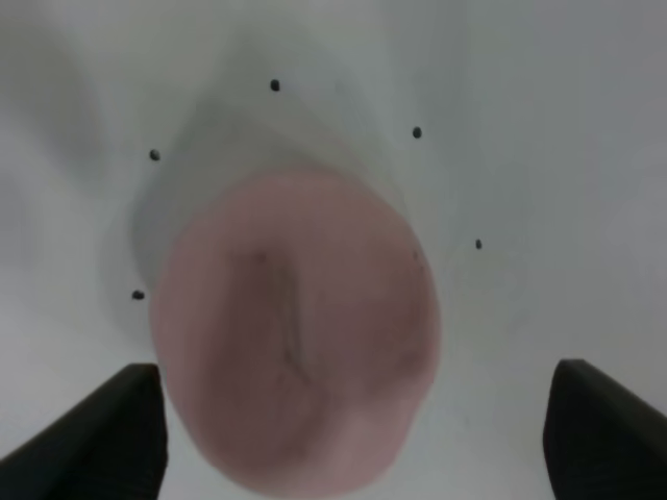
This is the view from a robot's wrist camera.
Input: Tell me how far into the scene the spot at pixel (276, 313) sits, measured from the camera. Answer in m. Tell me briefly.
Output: Somewhere near 0.142 meters.
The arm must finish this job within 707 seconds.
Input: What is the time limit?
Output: The time limit is 707 seconds.
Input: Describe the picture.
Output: A blurry, rounded pink object sits on a pale surface marked with small black dots, with two dark gripper fingertips at the lower corners.
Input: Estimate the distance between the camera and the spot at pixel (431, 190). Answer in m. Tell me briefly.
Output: Roughly 0.166 meters from the viewpoint.
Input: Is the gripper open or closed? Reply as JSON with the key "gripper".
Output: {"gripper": "open"}
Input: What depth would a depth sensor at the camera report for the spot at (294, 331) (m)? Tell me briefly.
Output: Approximately 0.142 meters.
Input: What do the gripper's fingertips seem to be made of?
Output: They look like dark rubber or plastic, though they are blurry.
